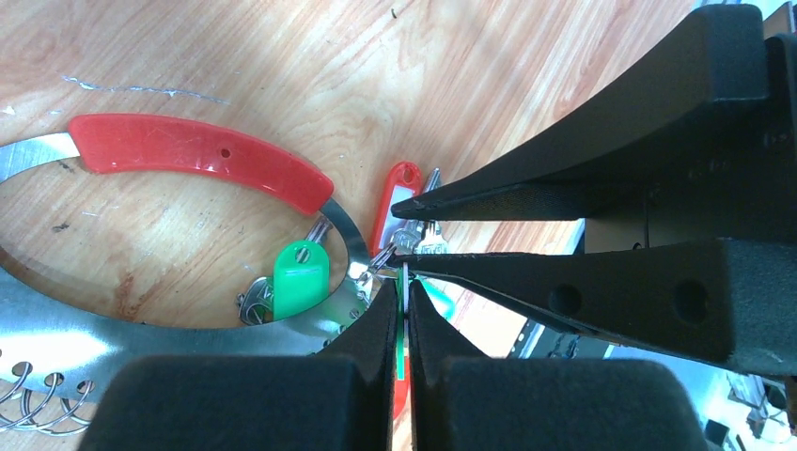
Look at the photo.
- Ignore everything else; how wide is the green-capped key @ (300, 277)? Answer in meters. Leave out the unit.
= 0.022
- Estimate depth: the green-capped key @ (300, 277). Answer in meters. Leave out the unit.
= 0.158
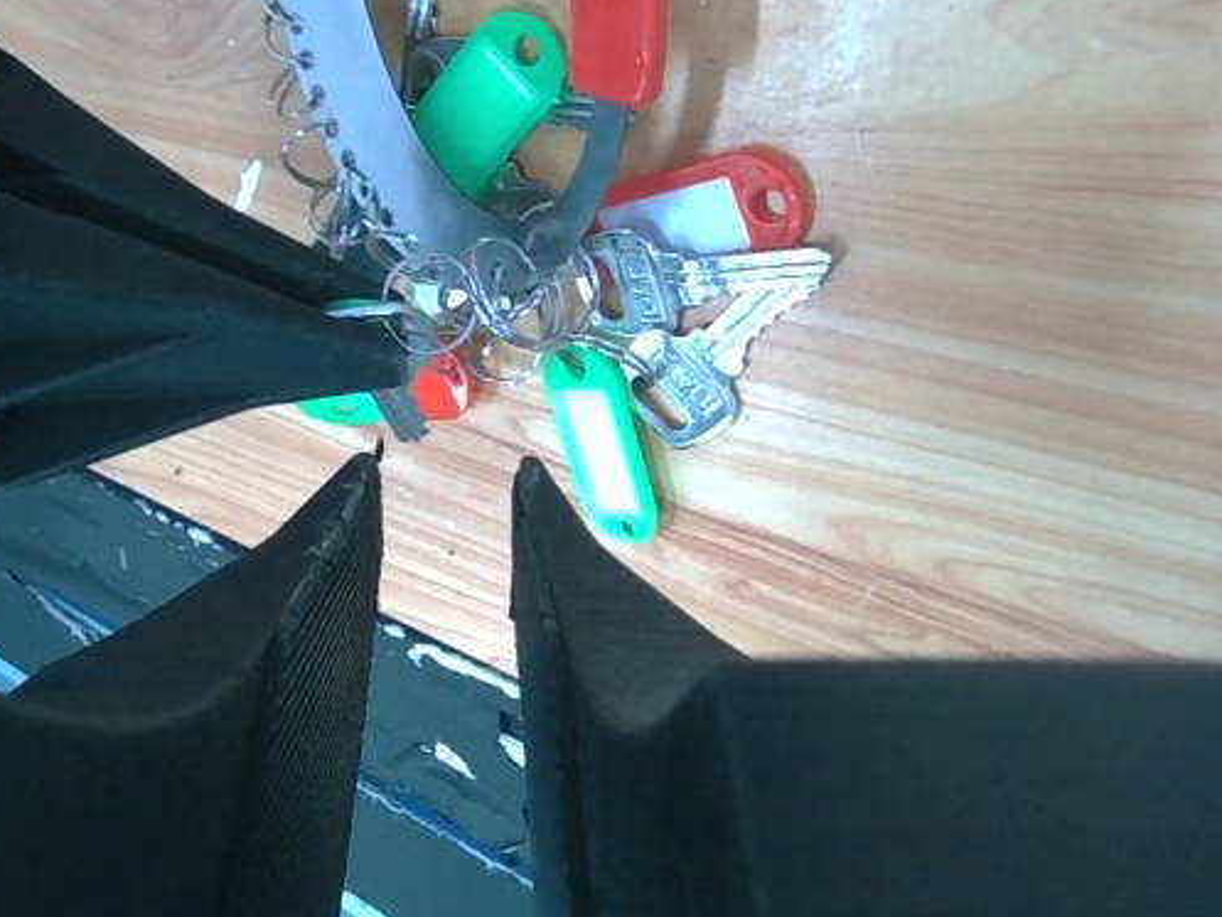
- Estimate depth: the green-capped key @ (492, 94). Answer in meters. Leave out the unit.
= 0.211
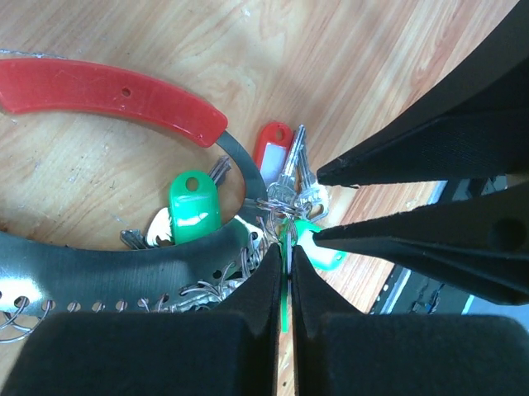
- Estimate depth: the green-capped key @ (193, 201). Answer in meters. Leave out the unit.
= 0.156
